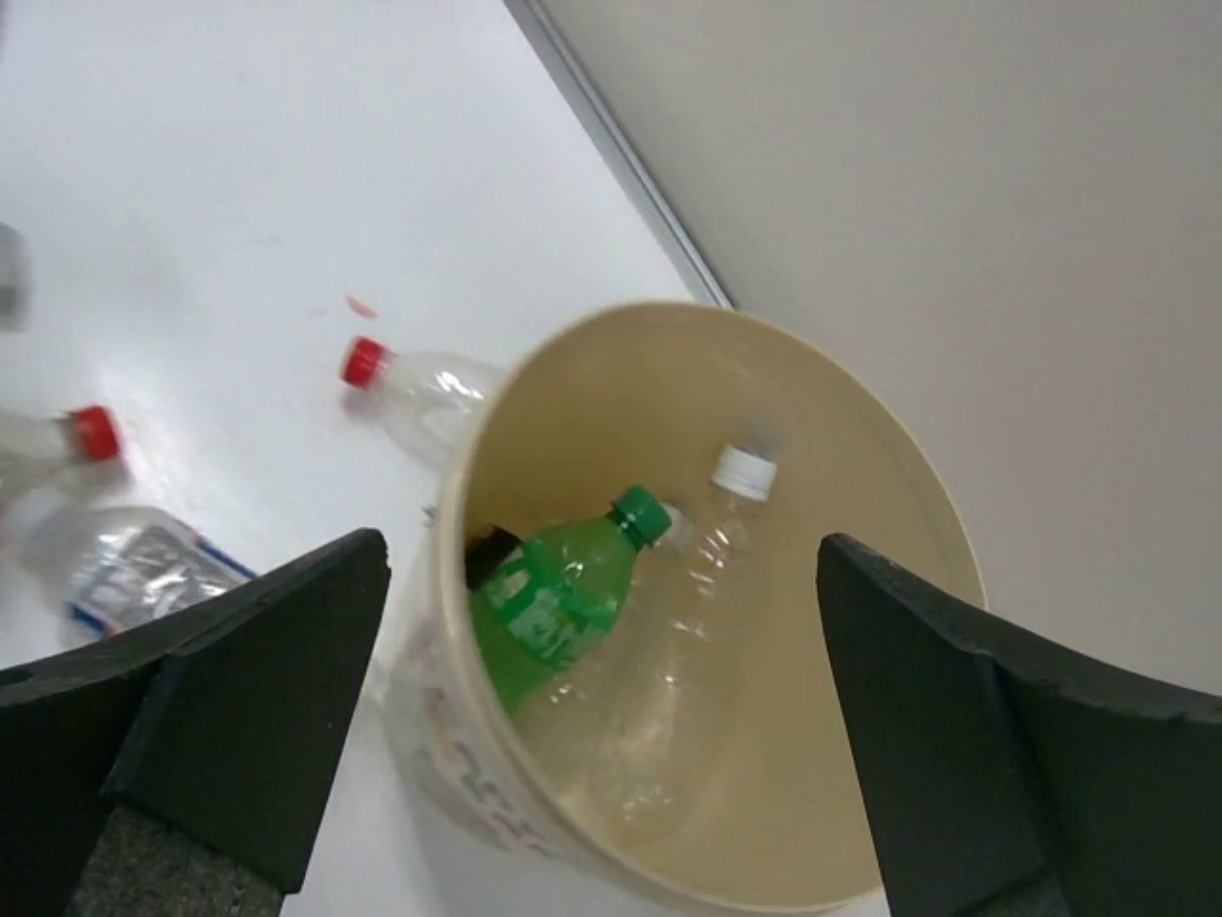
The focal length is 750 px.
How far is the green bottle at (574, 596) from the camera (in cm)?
37.8
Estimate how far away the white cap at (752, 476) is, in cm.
38.2
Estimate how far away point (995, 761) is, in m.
0.078
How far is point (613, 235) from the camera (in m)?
0.670
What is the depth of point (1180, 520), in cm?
47.0
